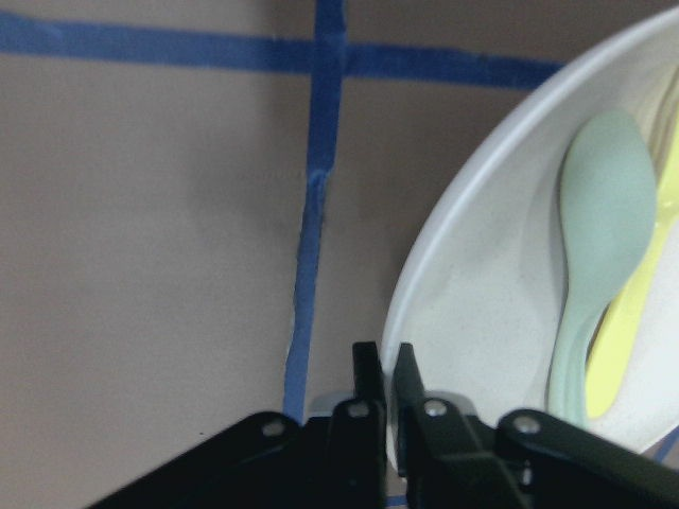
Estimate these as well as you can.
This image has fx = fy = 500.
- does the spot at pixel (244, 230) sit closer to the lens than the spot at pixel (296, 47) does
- No
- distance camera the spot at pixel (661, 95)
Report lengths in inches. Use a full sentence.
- Measured from the camera, the spot at pixel (661, 95) is 6.5 inches away.
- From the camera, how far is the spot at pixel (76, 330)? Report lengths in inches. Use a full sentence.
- In camera coordinates, the spot at pixel (76, 330) has a depth of 7.7 inches.
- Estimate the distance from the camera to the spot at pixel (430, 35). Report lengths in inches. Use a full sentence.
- The camera is separated from the spot at pixel (430, 35) by 6.3 inches.
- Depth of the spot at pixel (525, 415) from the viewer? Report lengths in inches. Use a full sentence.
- The camera is separated from the spot at pixel (525, 415) by 4.3 inches.
